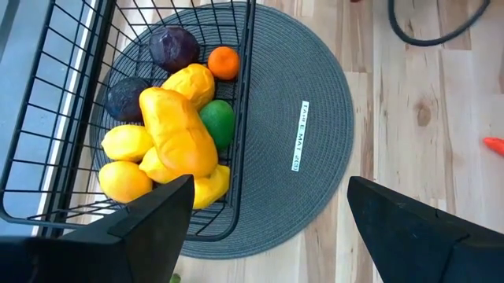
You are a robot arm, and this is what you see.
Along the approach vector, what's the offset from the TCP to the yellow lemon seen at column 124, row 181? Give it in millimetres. Approximately 181mm.
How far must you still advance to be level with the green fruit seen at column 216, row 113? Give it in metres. Approximately 0.211m.
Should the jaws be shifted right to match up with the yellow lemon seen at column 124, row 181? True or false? False.
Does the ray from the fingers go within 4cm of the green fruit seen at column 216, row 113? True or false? False.
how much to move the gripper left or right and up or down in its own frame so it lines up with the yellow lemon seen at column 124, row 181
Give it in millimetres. 169mm left, 94mm down.
